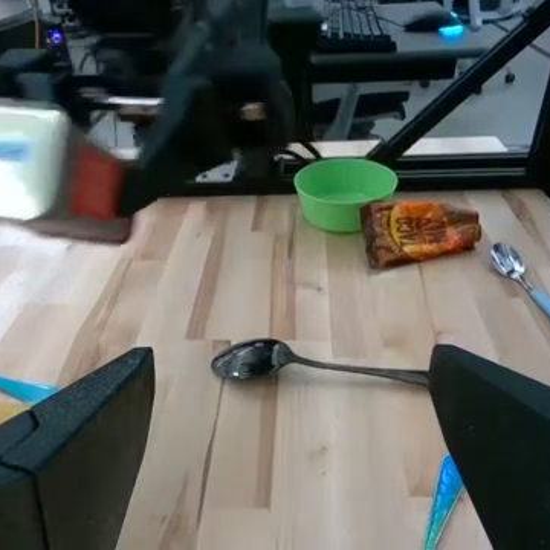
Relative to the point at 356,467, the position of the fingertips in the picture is higher.
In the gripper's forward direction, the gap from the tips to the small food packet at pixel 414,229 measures 40.3 centimetres.
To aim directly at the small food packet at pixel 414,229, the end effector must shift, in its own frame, down.
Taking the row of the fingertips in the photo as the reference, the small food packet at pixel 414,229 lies above it.
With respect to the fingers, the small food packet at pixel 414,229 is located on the right.
